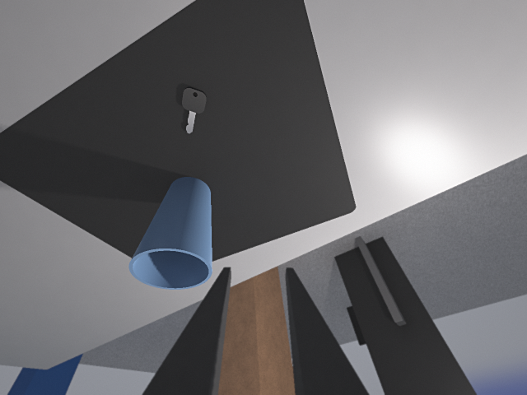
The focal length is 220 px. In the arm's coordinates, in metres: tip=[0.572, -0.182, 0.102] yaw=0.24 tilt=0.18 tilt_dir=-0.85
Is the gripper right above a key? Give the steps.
Key: pixel (193, 104)
Going straight down, the gripper lands at: (247, 119)
Gap right in the image ≈ -0.049 m
Gap up in the image ≈ 0.016 m
Image right, in the arm's axes = (cos(yaw), sin(yaw)) = (cos(0.24), sin(0.24)) = (0.971, 0.238)
Image up, in the arm's axes = (-sin(yaw), cos(yaw)) = (-0.238, 0.971)
Move = gap right × image right + gap up × image up = -0.049 × (0.971, 0.238) + 0.016 × (-0.238, 0.971) = (-0.051, 0.004) m
New position = tip + move = (0.572, -0.182) + (-0.051, 0.004) = (0.521, -0.178) m
Distance to move = √((-0.051)² + 0.004²) = 0.051 m
Lined up (within 0.02 m)? 0.051 ≥ 0.02, so no
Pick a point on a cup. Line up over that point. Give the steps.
Cup: pixel (178, 234)
Going straight down, the gripper lands at: (247, 119)
Gap right in the image ≈ -0.062 m
Gap up in the image ≈ -0.060 m
Image right, in the arm's axes = (cos(yaw), sin(yaw)) = (cos(0.24), sin(0.24)) = (0.971, 0.238)
Image up, in the arm's axes = (-sin(yaw), cos(yaw)) = (-0.238, 0.971)
Move = gap right × image right + gap up × image up = -0.062 × (0.971, 0.238) + (-0.060) × (-0.238, 0.971) = (-0.046, -0.073) m
New position = tip + move = (0.572, -0.182) + (-0.046, -0.073) = (0.526, -0.255) m
Distance to move = √((-0.046)² + (-0.073)²) = 0.086 m
Lined up before the move (within 0.02 m)? 0.086 ≥ 0.02, so no
